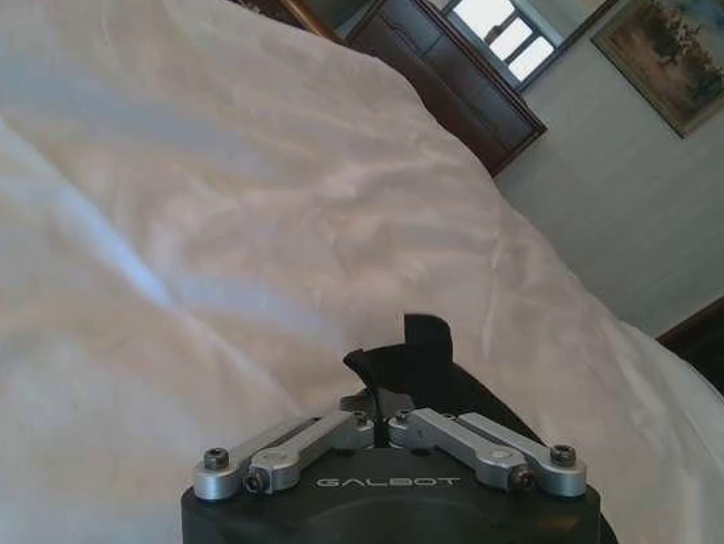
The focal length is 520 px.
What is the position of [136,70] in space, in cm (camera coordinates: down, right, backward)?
(-11.9, -13.4, -30.4)

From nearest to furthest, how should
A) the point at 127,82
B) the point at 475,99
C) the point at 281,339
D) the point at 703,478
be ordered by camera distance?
the point at 281,339 → the point at 127,82 → the point at 703,478 → the point at 475,99

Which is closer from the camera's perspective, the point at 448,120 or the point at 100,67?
the point at 100,67

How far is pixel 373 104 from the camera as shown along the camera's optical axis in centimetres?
96.0

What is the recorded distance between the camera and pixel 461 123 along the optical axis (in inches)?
112.37

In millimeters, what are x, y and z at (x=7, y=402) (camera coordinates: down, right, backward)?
(37, -102, -143)

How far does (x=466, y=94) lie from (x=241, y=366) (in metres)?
2.838

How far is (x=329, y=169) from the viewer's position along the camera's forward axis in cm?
49.2

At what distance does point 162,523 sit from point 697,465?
0.886 meters

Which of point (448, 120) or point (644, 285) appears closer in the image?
point (448, 120)

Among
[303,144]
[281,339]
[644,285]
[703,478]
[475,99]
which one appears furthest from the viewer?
[644,285]

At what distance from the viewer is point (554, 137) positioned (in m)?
3.219

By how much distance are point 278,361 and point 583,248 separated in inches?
136.21

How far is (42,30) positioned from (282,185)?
171mm

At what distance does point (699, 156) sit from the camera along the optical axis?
307.9 centimetres

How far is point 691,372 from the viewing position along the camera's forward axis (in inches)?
52.56

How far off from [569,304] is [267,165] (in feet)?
2.451

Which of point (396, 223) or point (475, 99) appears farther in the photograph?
point (475, 99)

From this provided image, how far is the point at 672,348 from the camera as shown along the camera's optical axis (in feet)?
10.716

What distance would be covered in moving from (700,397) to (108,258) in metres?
1.346

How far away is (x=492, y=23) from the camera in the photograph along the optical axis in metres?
3.084

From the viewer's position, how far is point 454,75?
279.9 centimetres

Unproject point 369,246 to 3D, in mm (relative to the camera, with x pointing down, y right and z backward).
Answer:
(-20, 5, -415)
